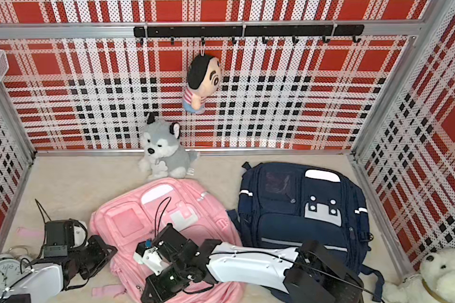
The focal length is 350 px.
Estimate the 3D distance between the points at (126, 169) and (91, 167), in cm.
12.9
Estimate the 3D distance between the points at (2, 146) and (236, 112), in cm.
77.5
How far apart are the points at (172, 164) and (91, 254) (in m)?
0.392
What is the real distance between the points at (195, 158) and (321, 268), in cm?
68.1
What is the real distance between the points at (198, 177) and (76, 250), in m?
0.499
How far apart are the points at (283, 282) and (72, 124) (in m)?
0.935
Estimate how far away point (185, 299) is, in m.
0.849
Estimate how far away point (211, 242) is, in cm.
69.6
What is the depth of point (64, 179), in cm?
116.5
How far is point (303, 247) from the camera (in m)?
0.544
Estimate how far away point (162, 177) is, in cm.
109.3
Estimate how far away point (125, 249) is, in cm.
91.3
